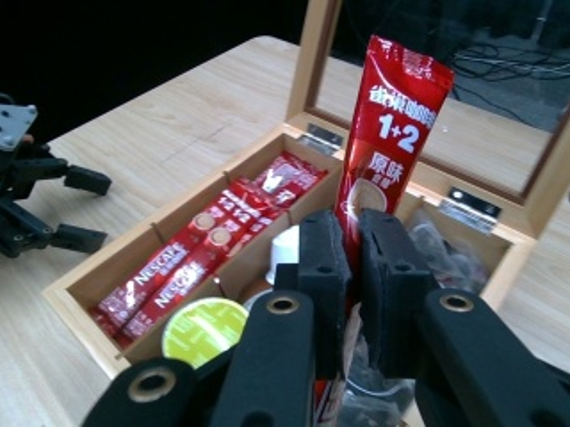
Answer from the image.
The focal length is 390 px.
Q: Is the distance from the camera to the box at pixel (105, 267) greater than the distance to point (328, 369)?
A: yes
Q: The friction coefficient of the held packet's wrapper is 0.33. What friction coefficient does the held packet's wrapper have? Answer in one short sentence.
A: Its friction coefficient is 0.33.
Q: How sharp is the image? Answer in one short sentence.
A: The image is a little soft and grainy, but the large print on the held packet is readable.
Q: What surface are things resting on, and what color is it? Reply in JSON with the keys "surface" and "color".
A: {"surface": "wooden table", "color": "light tan"}
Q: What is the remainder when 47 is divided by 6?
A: The remainder is 5.
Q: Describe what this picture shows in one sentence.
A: A black robot gripper holds up a red coffee stick packet over an open wooden box containing more red packets and a pod with a green lid.
